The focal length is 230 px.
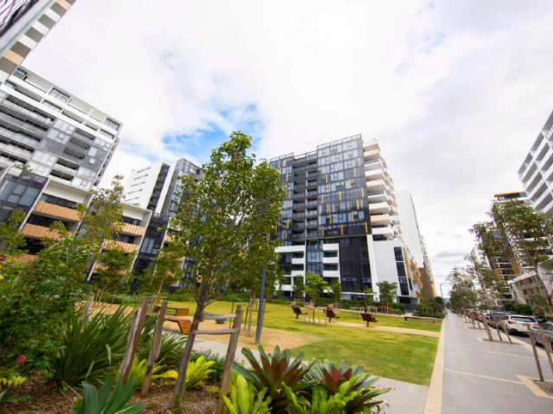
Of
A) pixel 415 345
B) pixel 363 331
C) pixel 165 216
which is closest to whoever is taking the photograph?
pixel 415 345

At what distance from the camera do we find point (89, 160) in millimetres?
44836

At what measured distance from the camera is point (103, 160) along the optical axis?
4669cm

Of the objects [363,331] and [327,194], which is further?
[327,194]

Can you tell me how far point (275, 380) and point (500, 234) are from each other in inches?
424

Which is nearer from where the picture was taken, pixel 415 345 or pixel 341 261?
pixel 415 345

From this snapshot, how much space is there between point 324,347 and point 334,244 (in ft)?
151

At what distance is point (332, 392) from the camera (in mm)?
3274

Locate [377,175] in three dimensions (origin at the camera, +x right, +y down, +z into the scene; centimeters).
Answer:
(2452, -766, 5708)

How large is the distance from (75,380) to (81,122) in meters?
61.2

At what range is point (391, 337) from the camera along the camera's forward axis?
13652mm

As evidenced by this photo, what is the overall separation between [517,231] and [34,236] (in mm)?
44736

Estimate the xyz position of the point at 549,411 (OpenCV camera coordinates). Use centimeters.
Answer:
(532, 400, 460)

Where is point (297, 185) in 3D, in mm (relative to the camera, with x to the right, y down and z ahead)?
(5883, -6007, 66480)

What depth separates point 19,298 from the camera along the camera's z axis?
2880mm

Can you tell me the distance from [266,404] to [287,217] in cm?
5879

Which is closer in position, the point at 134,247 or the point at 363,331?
the point at 363,331

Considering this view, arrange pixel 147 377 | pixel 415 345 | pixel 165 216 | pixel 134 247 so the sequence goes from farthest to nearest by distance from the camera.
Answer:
pixel 165 216
pixel 134 247
pixel 415 345
pixel 147 377

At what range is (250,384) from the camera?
3154 millimetres

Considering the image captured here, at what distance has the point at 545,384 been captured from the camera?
630 cm

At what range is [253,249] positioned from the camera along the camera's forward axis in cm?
475

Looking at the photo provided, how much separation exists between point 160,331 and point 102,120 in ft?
212

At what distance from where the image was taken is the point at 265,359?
346cm
